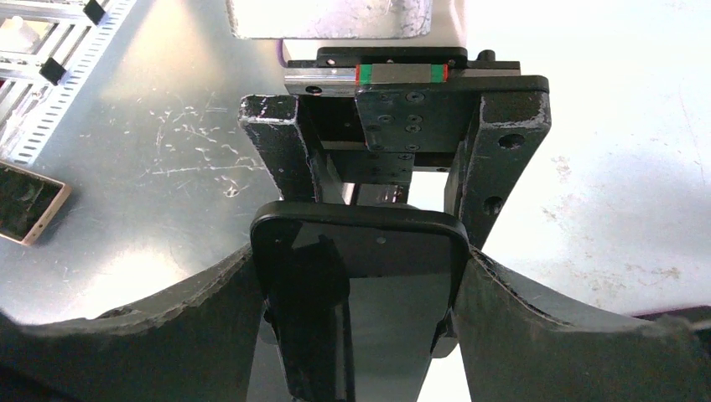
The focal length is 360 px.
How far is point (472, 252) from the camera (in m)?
0.12
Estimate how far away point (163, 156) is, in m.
0.45
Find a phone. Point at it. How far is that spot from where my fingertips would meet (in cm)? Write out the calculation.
Where the fingertips would meet: at (356, 245), depth ~ 14.9 cm
Phone: at (33, 194), depth ~ 42.3 cm
Forward = object depth - fingertip depth = 42.3 - 14.9 = 27.4 cm
Right of the fingertips ~ -38.5 cm
Down from the fingertips ~ -2.6 cm
Total distance = sqrt(forward**2 + right**2 + down**2) = sqrt(27.4**2 + (-38.5)**2 + (-2.6)**2) = 47.3 cm
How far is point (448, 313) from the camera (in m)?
0.13
